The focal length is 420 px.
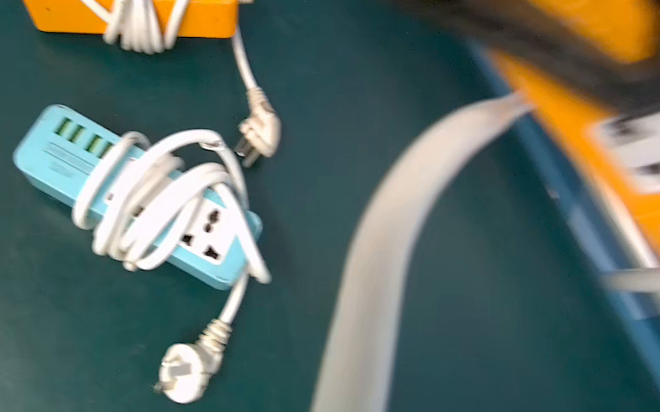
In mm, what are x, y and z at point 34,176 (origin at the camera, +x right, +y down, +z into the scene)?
(-190, -19, 245)

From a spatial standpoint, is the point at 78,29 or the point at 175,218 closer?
the point at 175,218

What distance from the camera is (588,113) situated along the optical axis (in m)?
0.128

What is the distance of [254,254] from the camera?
0.889 ft

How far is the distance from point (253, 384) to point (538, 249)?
34.2 centimetres

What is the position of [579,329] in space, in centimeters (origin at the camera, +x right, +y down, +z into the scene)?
(25.0, 12.1, 48.4)

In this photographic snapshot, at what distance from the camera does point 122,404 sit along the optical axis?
0.859 feet

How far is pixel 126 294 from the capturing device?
0.937ft

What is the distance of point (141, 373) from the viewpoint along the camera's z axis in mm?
274

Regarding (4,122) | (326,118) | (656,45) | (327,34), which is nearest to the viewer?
(656,45)

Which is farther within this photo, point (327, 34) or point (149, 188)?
point (327, 34)

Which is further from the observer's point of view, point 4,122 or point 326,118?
point 326,118

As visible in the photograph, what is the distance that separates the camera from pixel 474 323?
1.388ft

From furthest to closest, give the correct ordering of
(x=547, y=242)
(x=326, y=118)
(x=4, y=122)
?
(x=547, y=242) > (x=326, y=118) > (x=4, y=122)

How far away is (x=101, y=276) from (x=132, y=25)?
0.175 metres

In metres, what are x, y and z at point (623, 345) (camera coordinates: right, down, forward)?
(0.303, 0.140, 0.505)

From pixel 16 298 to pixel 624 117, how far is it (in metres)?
0.322

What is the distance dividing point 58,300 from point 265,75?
26.0 cm

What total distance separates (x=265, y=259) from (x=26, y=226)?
181 mm

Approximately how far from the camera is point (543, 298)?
47.6 centimetres

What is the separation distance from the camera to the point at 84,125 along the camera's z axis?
26.7cm

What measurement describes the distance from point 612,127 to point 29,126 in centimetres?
34.5

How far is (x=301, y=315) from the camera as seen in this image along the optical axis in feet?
1.131
